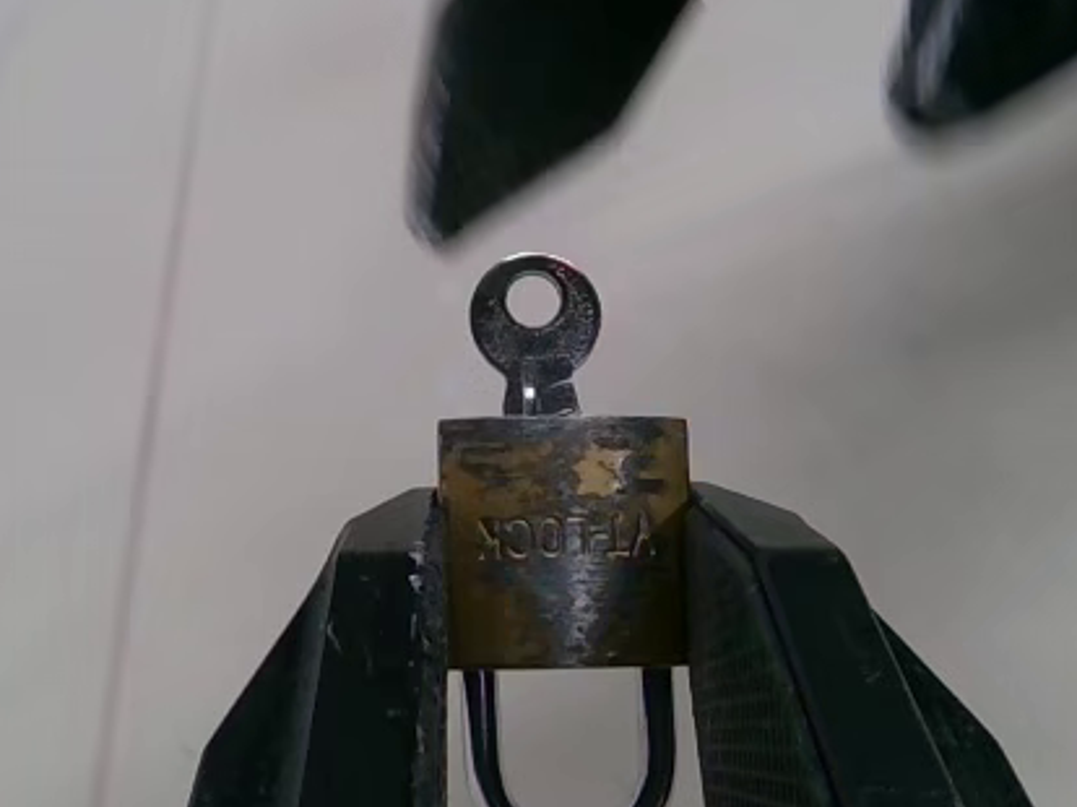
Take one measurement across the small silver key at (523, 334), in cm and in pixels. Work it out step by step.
Physical size ≈ 1.3 cm
Opposite edges: (472, 334), (597, 334)
Apparent size = 597 - 472 = 125 px
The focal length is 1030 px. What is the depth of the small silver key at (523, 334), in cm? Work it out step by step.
Depth = focal length · physical size / apparent size = 1030 · 1.3 / 125 = 10.7 cm
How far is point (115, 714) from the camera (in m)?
0.25
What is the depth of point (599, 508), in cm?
9.8
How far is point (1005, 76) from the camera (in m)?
0.08
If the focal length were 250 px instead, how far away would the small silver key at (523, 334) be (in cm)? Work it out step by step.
Depth = focal length · physical size / apparent size = 250 · 1.3 / 125 = 2.6 cm
